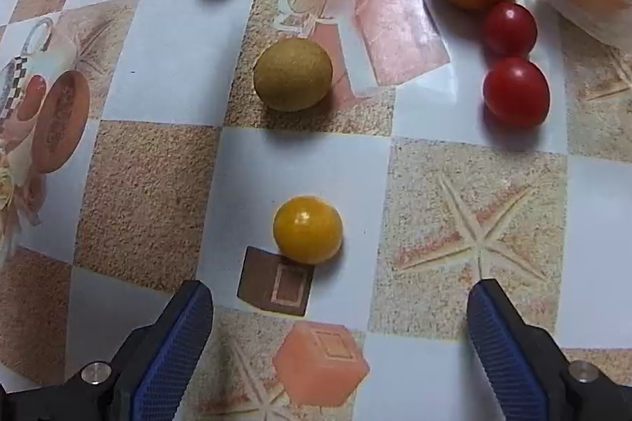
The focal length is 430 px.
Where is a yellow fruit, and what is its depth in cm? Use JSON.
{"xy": [304, 224], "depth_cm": 12.6}
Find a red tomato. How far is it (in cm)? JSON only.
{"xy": [515, 87], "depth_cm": 12.4}
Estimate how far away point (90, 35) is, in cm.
18.5
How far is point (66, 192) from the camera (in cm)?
16.6
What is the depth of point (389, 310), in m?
0.13
